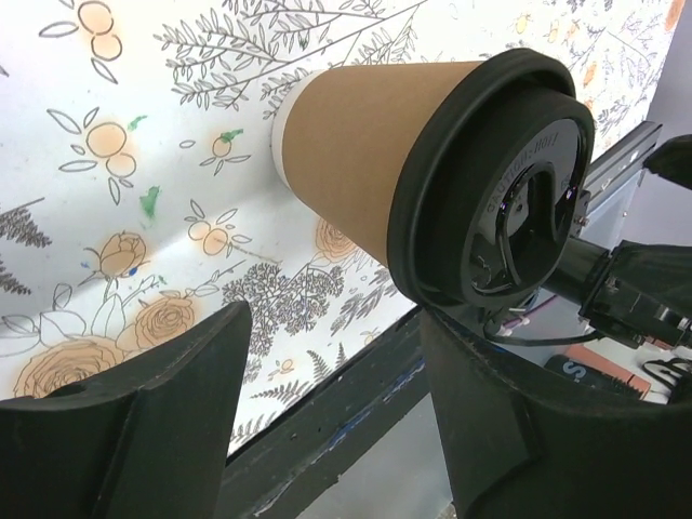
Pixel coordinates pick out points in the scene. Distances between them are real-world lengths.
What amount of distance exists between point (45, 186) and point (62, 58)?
0.040 metres

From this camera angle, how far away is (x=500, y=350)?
9.9cm

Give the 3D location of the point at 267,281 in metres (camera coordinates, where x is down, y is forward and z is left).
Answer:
(0.009, 0.220, 0.036)

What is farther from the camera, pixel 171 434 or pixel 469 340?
pixel 469 340

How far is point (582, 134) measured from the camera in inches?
5.25

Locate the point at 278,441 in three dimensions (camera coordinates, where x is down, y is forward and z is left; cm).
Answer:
(12.2, 29.0, 4.1)

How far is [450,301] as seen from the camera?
0.143 meters

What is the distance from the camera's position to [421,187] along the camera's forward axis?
114 millimetres

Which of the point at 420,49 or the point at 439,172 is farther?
the point at 420,49

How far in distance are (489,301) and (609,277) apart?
1.025 feet

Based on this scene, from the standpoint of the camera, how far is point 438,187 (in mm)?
118

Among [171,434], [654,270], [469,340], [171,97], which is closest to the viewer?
[171,434]

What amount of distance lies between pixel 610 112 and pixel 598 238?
0.226 metres

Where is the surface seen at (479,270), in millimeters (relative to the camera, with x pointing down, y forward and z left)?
(2, 129, -43)

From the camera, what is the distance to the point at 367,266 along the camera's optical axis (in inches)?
10.63

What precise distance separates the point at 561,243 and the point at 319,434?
234mm

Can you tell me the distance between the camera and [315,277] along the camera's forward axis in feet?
0.795

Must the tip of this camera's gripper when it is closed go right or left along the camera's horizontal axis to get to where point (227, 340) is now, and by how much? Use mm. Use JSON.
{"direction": "left", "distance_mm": 30}

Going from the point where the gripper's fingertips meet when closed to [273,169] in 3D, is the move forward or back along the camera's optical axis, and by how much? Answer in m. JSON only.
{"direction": "forward", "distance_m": 0.044}

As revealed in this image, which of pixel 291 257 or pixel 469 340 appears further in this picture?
pixel 291 257

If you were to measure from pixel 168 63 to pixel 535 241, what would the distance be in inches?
5.71

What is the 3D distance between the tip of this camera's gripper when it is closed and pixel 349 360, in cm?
16.8

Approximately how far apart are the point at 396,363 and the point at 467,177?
26.5 centimetres

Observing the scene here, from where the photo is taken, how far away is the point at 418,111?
12.1cm

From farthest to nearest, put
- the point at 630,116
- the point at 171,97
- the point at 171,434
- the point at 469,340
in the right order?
the point at 630,116
the point at 171,97
the point at 469,340
the point at 171,434

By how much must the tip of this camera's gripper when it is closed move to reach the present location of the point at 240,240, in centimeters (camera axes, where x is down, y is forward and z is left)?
(-2.9, 4.9, 4.4)

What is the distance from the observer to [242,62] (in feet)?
0.536
